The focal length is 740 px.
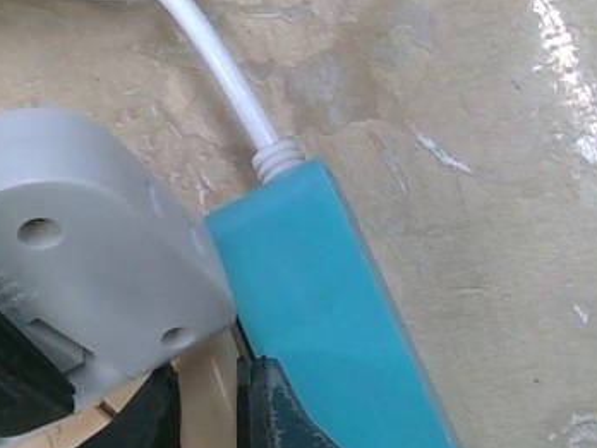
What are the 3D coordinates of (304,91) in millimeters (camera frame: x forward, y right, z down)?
(219, 1, -39)

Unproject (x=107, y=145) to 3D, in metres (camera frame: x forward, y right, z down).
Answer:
(0.107, -0.028, -0.011)

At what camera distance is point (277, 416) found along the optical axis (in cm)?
10.8

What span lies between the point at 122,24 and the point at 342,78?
7.4cm

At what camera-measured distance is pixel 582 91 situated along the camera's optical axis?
0.672ft

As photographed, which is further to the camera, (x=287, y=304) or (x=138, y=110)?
(x=138, y=110)

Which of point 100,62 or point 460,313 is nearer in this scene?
point 460,313

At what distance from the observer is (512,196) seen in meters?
0.20

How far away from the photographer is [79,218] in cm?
10.0

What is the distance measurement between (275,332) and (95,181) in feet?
0.21

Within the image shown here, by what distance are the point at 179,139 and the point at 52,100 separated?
1.81 inches

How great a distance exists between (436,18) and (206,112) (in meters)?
0.07

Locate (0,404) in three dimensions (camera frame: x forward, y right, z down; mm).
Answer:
(110, -46, 28)

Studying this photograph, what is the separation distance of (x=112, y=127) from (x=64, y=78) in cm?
2.5

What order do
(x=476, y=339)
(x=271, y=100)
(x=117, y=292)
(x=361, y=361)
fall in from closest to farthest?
(x=117, y=292)
(x=361, y=361)
(x=476, y=339)
(x=271, y=100)

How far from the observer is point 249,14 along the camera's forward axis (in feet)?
0.74

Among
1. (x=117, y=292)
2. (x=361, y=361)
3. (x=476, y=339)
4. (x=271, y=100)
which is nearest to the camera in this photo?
(x=117, y=292)

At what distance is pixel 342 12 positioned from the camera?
0.727 ft

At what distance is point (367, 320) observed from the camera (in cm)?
15.1

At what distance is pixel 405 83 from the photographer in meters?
0.21

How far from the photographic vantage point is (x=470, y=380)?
195 millimetres

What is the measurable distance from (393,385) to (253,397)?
0.04 meters

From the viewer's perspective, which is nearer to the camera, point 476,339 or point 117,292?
point 117,292
